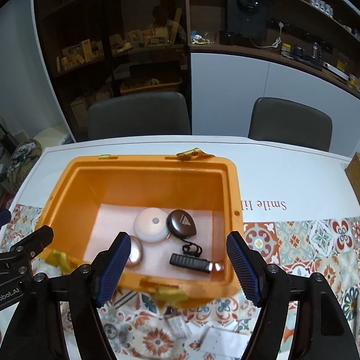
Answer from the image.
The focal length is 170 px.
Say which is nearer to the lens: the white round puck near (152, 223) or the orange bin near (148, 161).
the orange bin
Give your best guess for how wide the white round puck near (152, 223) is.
0.063 m
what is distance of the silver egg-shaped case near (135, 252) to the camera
0.279 m
